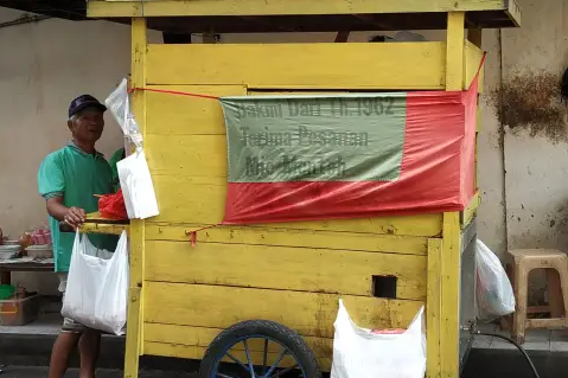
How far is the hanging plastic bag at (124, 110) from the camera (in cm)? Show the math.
Endpoints: (122, 79), (140, 147)
Actual size ≈ 39.6 cm
Apparent size = √((140 − 122)² + (147 − 79)²) = 70 px
Focal length ≈ 760 px
Distance from the camera = focal length × actual size ÷ apparent size = 760 × 39.6 ÷ 70 = 429.9 cm
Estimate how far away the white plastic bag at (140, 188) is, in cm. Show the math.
Endpoints: (130, 155), (145, 219)
Actual size ≈ 35.8 cm
Apparent size = √((145 − 130)² + (219 − 155)²) = 66 px
Distance from the camera = focal length × actual size ÷ apparent size = 760 × 35.8 ÷ 66 = 412.2 cm
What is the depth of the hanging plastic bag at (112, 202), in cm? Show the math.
Endpoints: (118, 189), (118, 220)
Actual size ≈ 17.8 cm
Apparent size = 220 − 189 = 31 px
Distance from the camera = focal length × actual size ÷ apparent size = 760 × 17.8 ÷ 31 = 436.4 cm
